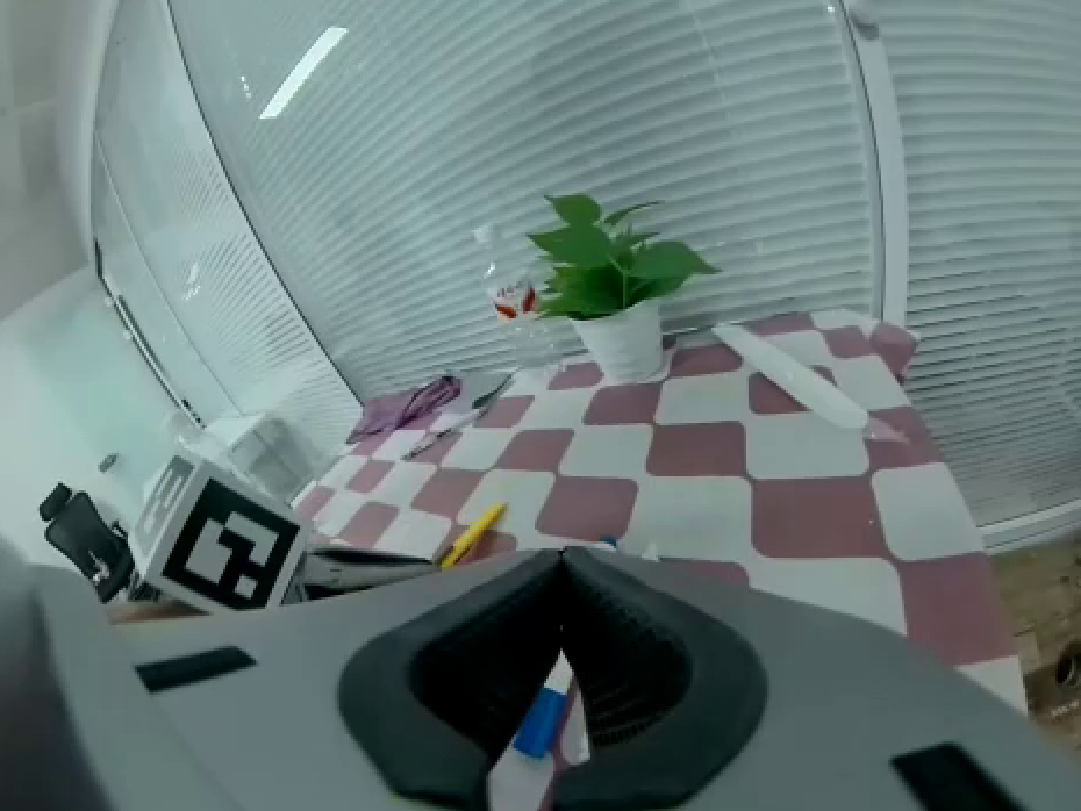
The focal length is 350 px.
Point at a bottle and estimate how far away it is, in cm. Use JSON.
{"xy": [512, 289], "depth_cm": 43.4}
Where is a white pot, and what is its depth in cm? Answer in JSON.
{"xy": [626, 345], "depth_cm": 38.6}
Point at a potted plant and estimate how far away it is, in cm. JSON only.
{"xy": [614, 289], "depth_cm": 37.1}
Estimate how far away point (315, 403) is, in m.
0.958
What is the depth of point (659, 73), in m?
0.324
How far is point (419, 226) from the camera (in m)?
0.538
